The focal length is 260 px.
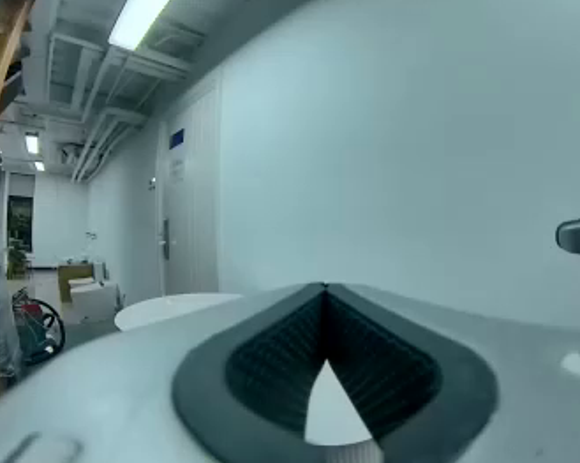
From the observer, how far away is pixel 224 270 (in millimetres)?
1498

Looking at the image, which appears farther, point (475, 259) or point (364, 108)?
point (364, 108)

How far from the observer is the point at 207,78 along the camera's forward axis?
1539 millimetres

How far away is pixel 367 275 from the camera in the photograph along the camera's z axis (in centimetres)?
90.2

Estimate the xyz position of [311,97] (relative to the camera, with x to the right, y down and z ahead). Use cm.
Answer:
(7.9, -53.3, 97.3)

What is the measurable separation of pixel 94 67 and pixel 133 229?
1.68 metres

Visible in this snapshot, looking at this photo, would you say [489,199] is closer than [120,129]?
Yes

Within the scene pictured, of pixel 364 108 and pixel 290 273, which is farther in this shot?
pixel 290 273

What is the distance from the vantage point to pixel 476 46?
1.734ft

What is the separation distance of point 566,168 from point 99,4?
2.43 meters

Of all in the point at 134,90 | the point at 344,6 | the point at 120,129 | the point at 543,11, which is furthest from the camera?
the point at 120,129

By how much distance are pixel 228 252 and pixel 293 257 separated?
47.2 centimetres

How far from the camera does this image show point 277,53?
3.546ft

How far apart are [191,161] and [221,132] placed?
392mm

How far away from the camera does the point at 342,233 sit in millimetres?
952

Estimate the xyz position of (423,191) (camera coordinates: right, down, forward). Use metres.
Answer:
(0.397, -0.106, 0.730)

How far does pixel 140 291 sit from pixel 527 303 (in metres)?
3.04

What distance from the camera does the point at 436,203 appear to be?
71.2cm

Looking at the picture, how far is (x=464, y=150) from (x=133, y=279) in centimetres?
322.9

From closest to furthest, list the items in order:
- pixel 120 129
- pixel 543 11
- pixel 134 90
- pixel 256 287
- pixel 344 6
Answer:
pixel 543 11 < pixel 344 6 < pixel 256 287 < pixel 134 90 < pixel 120 129

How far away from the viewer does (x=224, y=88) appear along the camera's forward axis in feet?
4.61

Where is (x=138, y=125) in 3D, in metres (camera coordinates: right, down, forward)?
(-1.688, -1.054, 2.586)

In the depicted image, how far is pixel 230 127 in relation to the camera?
137.5cm
